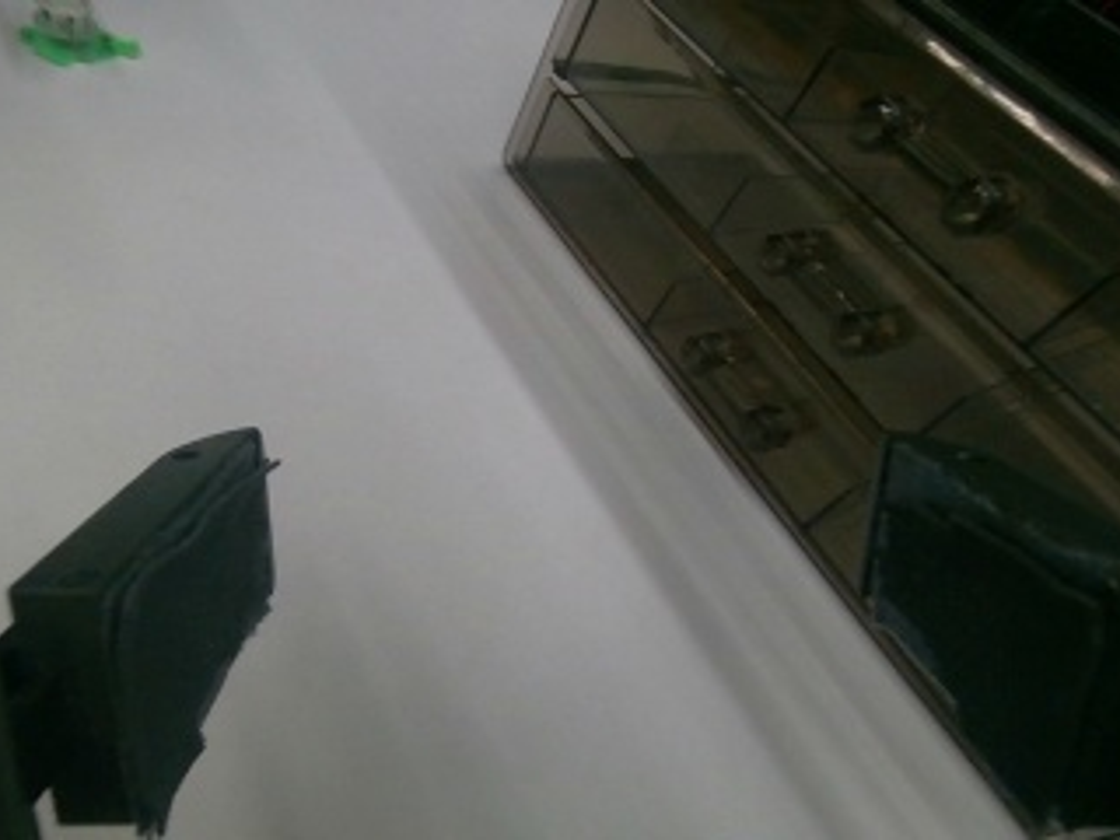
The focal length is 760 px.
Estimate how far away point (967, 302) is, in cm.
14.7
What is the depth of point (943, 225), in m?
0.15
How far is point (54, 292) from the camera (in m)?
0.16
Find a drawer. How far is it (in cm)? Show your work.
Location: (1013, 215)
Endpoints: (838, 49), (1092, 285)
Apparent size = √((1092 − 838)² + (285 − 49)²) = 347 px
True size ≈ 6.7 cm
Distance from the camera = focal length × true size ÷ apparent size = 760 × 6.7 ÷ 347 = 14.7 cm
